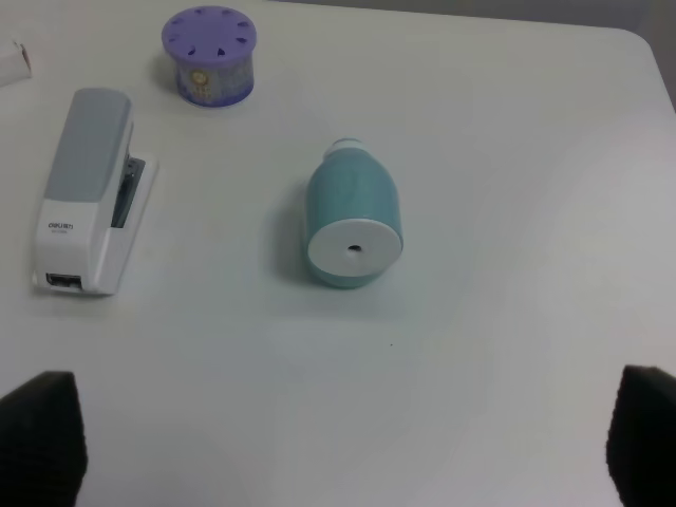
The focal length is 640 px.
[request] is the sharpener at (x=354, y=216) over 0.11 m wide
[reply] No.
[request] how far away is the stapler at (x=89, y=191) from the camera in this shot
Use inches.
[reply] 16.1 in.
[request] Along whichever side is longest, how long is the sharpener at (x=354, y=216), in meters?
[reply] 0.102 m.
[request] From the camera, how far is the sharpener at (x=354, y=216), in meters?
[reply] 0.378 m.
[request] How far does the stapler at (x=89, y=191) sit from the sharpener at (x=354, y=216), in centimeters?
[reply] 17.1 cm.
